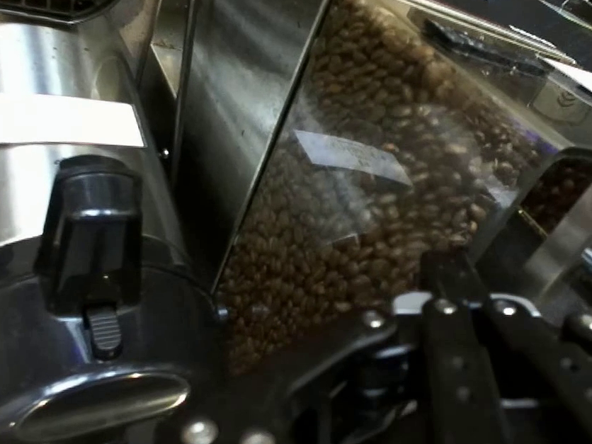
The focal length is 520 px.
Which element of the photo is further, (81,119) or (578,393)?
(81,119)

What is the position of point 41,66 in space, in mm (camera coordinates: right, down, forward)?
(-155, -96, 343)

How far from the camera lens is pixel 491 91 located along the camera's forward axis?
0.17m

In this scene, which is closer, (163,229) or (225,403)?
(225,403)

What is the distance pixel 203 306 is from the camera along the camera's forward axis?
277 millimetres

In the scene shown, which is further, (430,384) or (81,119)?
(81,119)

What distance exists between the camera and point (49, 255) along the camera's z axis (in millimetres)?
220

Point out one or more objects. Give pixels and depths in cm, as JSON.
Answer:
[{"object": "smooth white label", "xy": [25, 121], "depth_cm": 29.6}]

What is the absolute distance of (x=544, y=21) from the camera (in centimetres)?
48.1

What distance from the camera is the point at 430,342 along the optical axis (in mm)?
112

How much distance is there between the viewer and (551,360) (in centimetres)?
9.8

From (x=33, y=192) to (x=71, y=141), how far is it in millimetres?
41

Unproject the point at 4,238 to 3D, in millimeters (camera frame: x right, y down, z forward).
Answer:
(-128, 7, 248)

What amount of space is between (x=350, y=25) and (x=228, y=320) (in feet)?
0.66

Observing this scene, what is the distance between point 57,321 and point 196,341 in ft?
0.19

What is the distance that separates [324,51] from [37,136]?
0.516 ft

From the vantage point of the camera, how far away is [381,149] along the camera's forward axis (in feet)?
0.71

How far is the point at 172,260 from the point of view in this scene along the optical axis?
0.27 metres
